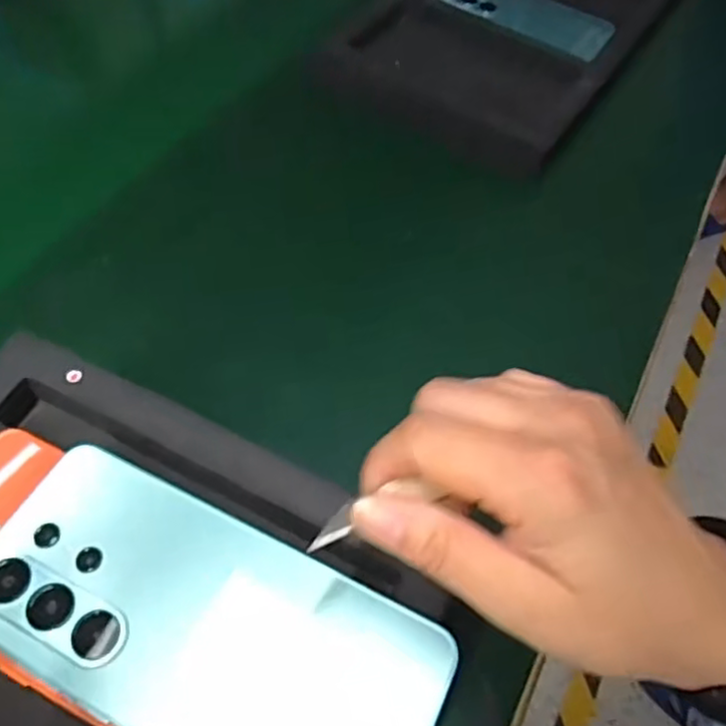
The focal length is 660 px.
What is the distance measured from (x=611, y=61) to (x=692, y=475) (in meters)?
0.913

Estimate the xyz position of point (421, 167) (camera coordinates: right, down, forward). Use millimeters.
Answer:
(48, -163, 548)

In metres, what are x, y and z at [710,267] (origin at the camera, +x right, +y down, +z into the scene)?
(0.768, -0.211, 1.483)

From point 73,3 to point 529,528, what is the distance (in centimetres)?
175.3

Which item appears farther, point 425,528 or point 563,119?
point 563,119

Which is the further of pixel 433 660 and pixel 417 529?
pixel 433 660

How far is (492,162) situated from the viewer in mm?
527

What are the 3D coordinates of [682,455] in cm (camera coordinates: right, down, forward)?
(61.2, 17.7, 128.1)

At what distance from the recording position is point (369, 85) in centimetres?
56.2

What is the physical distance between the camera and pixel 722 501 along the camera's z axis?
3.950 ft

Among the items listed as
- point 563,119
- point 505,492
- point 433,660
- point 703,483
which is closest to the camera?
point 505,492

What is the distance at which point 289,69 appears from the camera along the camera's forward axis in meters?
0.602

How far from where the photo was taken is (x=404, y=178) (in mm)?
552

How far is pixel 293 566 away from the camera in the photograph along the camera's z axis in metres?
0.243

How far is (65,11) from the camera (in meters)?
1.509

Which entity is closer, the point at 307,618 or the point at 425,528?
the point at 425,528

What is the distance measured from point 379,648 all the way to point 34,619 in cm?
12.1

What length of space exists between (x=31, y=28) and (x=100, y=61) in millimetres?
189

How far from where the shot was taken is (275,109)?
1.869 ft

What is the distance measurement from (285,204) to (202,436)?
12.50 inches

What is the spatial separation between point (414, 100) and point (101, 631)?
473 mm

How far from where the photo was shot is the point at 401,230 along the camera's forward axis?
0.550 metres

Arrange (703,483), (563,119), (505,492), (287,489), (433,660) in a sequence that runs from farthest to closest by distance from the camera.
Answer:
(703,483) → (563,119) → (287,489) → (433,660) → (505,492)
